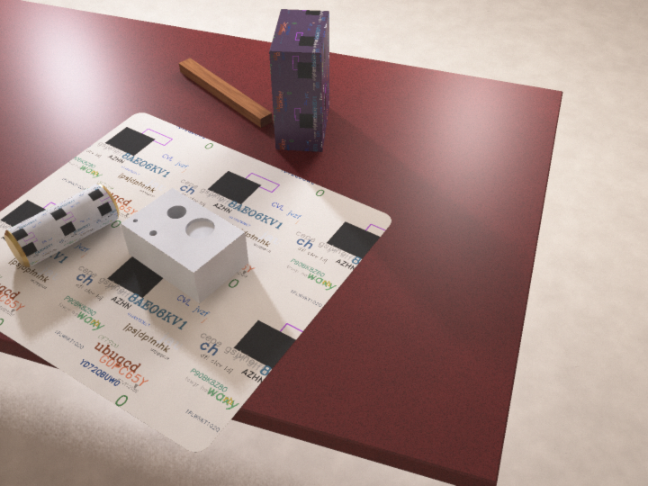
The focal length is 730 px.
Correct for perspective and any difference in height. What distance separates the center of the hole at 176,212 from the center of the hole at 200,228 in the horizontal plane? 4.3 cm
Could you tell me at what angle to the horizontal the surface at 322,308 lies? 2 degrees
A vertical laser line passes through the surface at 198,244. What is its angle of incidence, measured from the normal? 0 degrees
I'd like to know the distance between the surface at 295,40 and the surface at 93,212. 34.7 cm
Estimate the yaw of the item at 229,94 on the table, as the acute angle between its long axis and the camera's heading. 42 degrees
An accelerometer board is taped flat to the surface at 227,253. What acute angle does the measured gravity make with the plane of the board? 1 degree
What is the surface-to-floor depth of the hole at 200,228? 0.5 cm
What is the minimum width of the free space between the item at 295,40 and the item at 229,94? 1.5 cm
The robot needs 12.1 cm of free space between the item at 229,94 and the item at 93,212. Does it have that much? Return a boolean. true
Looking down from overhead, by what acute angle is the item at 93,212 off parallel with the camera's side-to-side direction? 43 degrees
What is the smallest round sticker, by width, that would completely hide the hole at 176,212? 2.4 cm
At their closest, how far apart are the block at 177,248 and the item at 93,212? 4.7 cm
